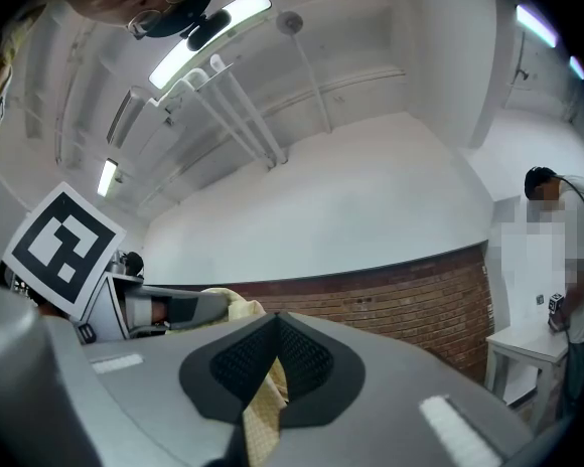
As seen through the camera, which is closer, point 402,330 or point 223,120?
point 402,330

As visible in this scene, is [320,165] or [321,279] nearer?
[321,279]

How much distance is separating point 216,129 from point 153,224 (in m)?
3.15

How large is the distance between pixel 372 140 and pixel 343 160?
0.41 metres

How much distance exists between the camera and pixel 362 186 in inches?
49.97

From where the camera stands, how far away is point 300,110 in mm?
1461

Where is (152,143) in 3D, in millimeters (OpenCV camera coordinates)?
(-1530, -1037, 1168)

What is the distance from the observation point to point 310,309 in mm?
1207

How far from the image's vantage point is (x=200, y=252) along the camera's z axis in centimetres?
182.0

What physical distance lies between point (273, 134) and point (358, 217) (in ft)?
4.76

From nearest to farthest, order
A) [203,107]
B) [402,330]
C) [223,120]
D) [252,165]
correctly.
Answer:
[402,330]
[223,120]
[203,107]
[252,165]

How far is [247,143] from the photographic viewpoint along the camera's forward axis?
153.8cm

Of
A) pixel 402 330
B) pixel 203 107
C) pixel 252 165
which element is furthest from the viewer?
pixel 252 165

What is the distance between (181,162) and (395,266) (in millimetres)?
2945

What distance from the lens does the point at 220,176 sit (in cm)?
221.3

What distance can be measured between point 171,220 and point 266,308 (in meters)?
2.69

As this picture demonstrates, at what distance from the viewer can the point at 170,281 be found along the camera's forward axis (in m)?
1.93

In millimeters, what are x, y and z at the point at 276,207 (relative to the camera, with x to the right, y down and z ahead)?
(-161, -268, 1565)

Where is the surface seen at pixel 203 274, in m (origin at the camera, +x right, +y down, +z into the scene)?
(-1.085, 0.502, 1.662)

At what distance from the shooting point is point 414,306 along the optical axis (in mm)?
907

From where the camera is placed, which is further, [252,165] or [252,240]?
[252,165]

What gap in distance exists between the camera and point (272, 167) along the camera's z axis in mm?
1820

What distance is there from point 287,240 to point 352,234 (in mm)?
567
